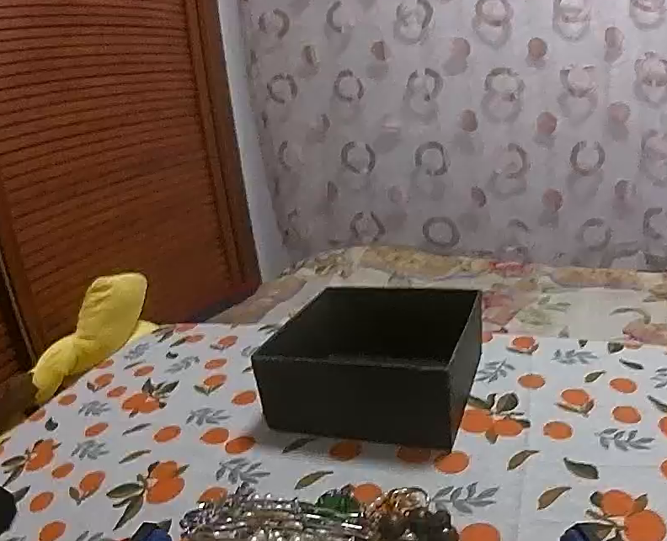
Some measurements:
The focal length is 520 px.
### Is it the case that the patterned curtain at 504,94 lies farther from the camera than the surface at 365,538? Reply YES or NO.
YES

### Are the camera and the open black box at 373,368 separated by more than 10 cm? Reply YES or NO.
YES

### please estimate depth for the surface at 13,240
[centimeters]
83.4

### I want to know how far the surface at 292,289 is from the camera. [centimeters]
137.1

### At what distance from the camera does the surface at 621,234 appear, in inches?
75.7

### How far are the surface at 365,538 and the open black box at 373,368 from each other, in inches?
4.0

